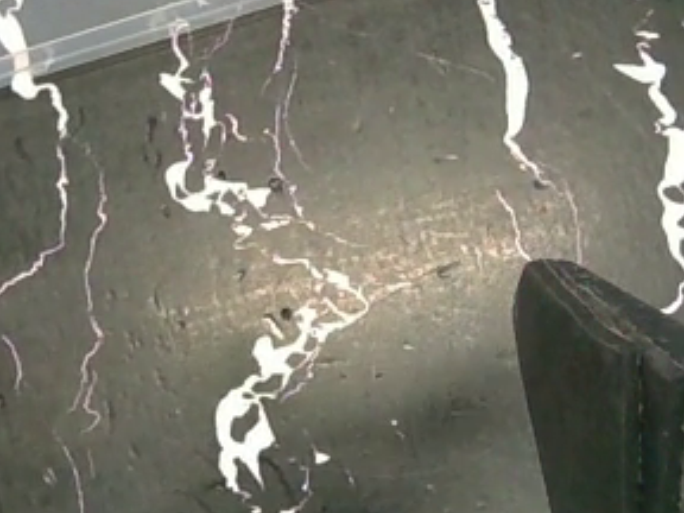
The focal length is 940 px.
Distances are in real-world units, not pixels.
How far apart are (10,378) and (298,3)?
0.139 meters

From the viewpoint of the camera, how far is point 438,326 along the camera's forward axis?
26.3 cm

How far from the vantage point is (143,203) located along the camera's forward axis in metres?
0.273

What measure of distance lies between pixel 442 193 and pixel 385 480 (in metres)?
0.080

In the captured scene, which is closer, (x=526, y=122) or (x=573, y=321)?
(x=573, y=321)

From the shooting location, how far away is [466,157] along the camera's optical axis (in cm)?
26.7

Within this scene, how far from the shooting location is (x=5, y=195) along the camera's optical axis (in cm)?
27.6

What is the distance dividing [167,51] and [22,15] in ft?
0.160

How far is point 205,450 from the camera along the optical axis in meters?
0.265

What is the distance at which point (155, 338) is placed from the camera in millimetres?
268

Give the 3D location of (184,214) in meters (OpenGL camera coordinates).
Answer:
(-0.046, 0.012, -0.271)

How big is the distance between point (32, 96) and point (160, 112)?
0.135 feet

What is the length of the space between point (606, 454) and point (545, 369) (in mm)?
25

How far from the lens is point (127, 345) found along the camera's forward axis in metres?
0.269

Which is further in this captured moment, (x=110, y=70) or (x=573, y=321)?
(x=110, y=70)

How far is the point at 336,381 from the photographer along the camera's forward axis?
26.4 cm

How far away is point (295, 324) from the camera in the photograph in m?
0.266

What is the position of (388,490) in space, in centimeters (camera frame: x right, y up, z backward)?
(1.2, -6.3, -26.0)

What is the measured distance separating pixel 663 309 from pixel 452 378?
6.0 cm

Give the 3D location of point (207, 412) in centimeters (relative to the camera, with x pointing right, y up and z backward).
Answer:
(-3.8, -4.3, -26.5)
